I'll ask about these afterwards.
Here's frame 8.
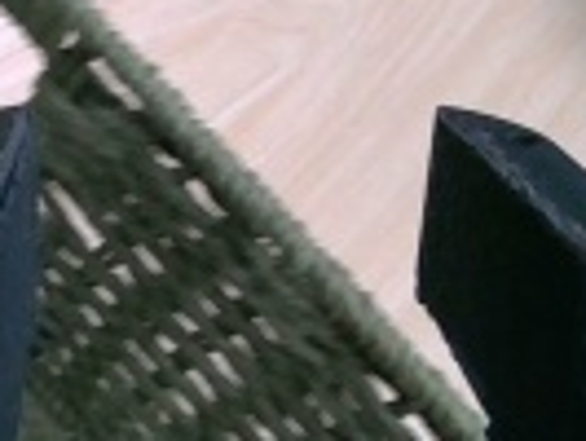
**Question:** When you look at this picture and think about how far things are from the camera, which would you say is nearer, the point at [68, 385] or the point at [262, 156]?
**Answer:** the point at [68, 385]

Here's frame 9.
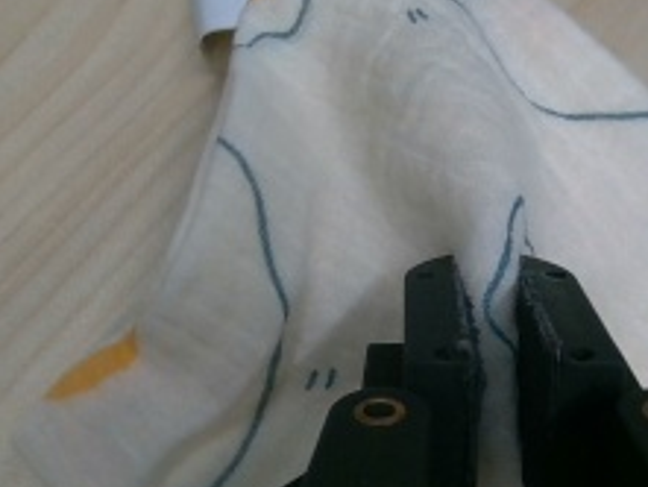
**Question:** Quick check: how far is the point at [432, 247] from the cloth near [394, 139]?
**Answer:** 19 millimetres

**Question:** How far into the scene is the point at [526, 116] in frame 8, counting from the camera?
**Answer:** 447 millimetres

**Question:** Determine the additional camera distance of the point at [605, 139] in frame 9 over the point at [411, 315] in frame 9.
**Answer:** 36 millimetres

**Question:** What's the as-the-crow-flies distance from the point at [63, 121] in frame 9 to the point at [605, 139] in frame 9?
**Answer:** 123 millimetres

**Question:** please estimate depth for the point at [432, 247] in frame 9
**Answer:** 99 millimetres

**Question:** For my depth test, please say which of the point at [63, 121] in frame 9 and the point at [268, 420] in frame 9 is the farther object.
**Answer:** the point at [63, 121] in frame 9

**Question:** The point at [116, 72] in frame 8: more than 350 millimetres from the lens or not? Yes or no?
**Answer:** no

